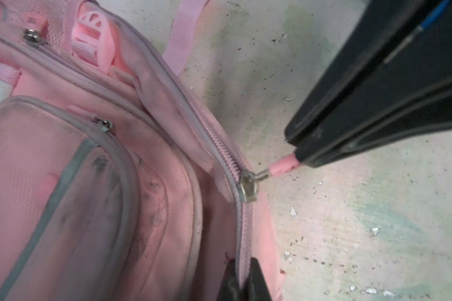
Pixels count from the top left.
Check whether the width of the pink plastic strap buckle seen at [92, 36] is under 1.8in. Yes.
